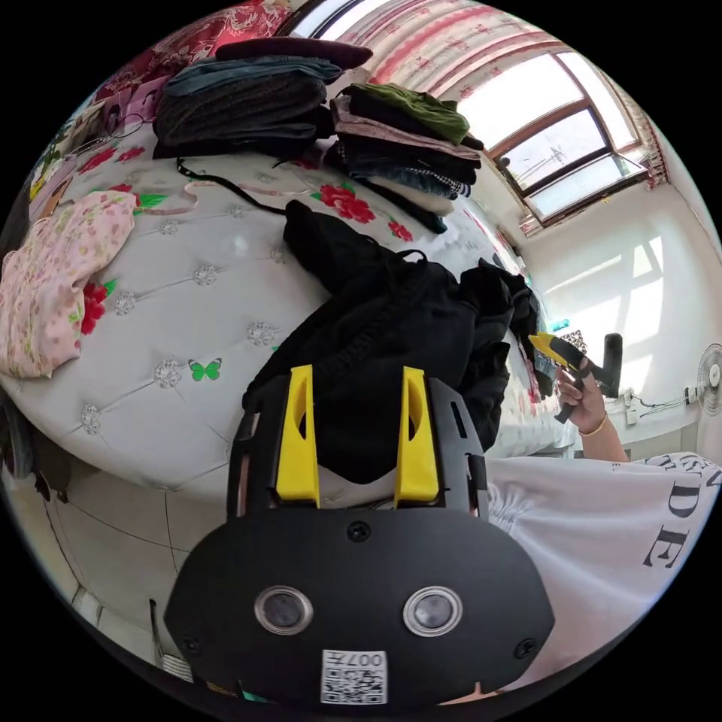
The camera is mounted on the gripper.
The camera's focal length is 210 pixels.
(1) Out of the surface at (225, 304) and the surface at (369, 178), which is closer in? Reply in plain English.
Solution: Closer: the surface at (225, 304)
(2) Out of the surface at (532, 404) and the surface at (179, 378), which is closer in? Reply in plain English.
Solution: Closer: the surface at (179, 378)
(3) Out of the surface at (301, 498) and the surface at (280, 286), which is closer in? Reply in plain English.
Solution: Closer: the surface at (301, 498)
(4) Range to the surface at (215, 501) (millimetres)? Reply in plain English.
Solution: The depth is 187 millimeters.
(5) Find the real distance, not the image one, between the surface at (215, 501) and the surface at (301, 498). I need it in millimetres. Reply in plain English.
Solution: That's roughly 237 millimeters.
